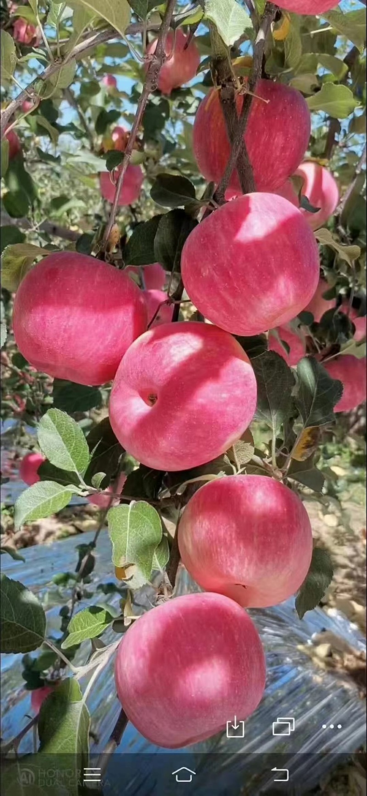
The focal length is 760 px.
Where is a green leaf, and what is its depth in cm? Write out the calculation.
Position in the image: (135, 536)
Edge pixels: (132, 502), (146, 579)
Apparent size = sqrt((146 - 132)**2 + (579 - 502)**2) = 78 px
Physical size ~ 4.3 cm
Depth = focal length * physical size / apparent size = 760 * 4.3 / 78 = 41.9 cm
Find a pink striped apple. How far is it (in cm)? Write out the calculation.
Position in the image: (189, 669)
Edge pixels: (134, 724), (247, 615)
Apparent size = sqrt((247 - 134)**2 + (724 - 615)**2) = 157 px
Physical size ~ 8.5 cm
Depth = focal length * physical size / apparent size = 760 * 8.5 / 157 = 41.1 cm
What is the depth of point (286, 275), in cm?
38.9
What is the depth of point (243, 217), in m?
0.39
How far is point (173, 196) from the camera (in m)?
0.46
